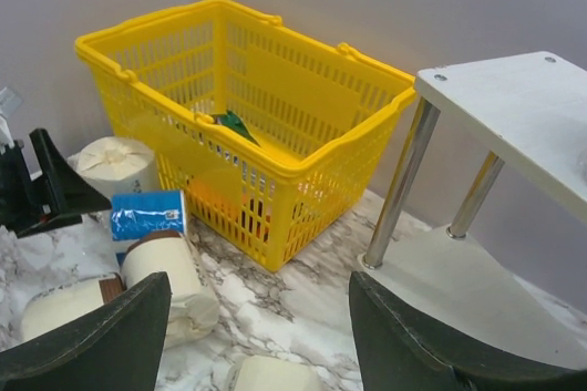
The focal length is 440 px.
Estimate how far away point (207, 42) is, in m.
0.842
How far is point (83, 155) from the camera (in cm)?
66.8
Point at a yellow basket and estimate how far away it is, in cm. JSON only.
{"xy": [320, 106], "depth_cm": 78.0}
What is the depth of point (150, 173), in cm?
68.1
